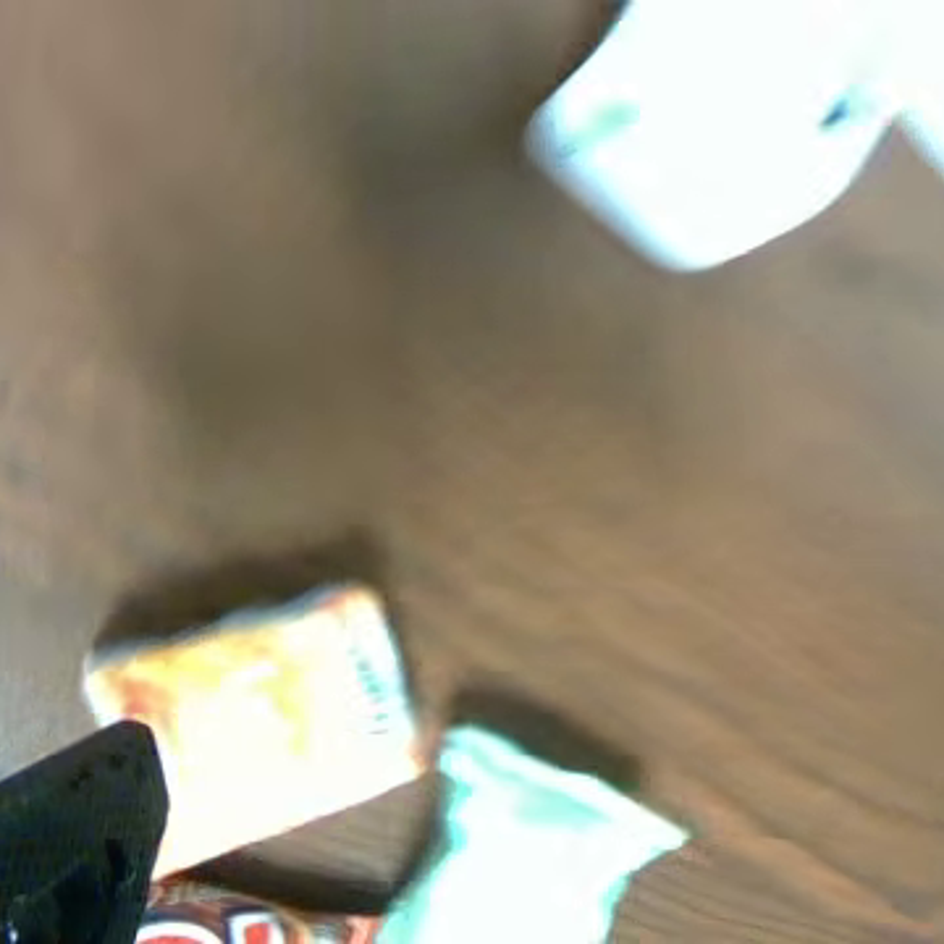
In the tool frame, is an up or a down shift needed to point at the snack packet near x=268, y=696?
To aim directly at the snack packet near x=268, y=696, the end effector must shift, in its own frame, down.

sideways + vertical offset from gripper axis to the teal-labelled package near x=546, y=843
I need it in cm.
Move the gripper 0.4 cm left and 13.8 cm down.

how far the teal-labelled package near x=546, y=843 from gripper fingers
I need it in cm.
About 17.5 cm.

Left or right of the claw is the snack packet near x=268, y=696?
Going by the photo, left.

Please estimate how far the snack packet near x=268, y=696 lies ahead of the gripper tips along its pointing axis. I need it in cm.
9.9 cm in the pointing direction.

